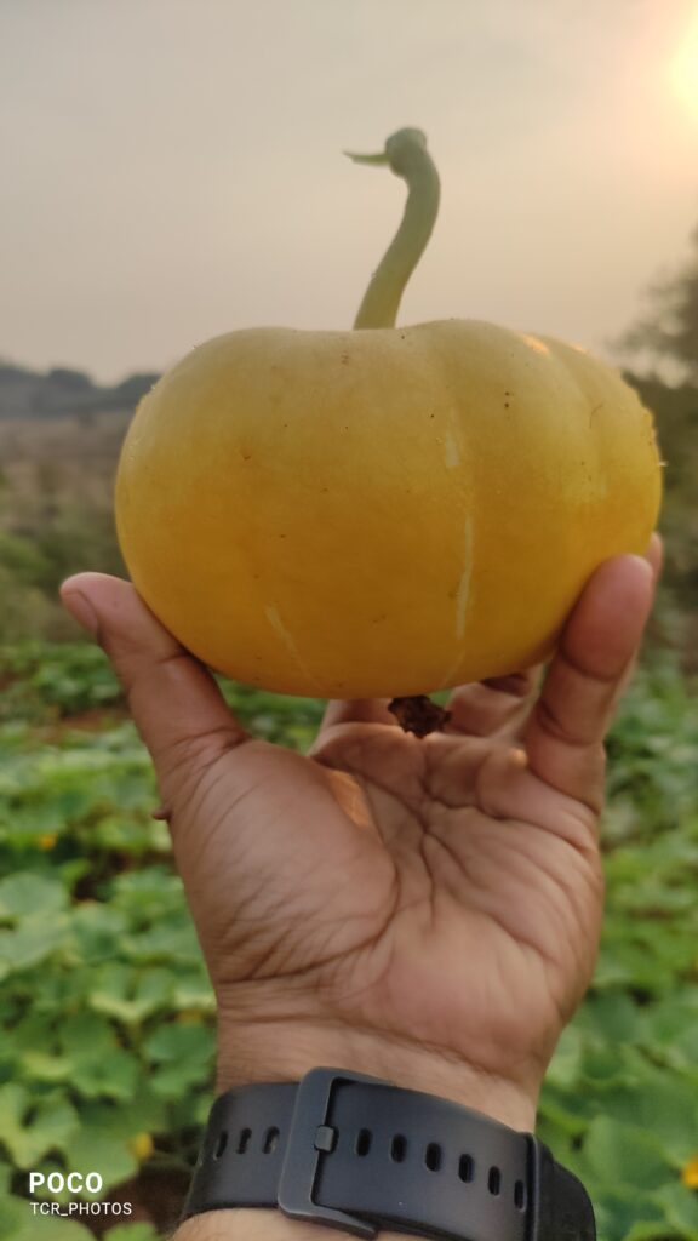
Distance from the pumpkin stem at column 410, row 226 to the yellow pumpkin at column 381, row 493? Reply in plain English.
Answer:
roughly 7.3 cm
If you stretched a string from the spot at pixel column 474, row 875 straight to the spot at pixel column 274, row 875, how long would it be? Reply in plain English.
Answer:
Straight line: 4.9 cm.
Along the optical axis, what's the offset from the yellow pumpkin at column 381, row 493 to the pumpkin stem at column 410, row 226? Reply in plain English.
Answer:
4.1 cm behind.
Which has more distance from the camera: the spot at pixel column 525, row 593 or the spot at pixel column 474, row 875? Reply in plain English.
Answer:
Farther: the spot at pixel column 474, row 875
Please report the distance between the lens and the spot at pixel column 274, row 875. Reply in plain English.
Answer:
I'd estimate 30.2 cm.
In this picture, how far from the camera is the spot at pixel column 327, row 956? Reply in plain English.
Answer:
Around 30.0 cm.
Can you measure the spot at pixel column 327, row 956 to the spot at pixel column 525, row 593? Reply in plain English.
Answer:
About 8.9 cm apart.
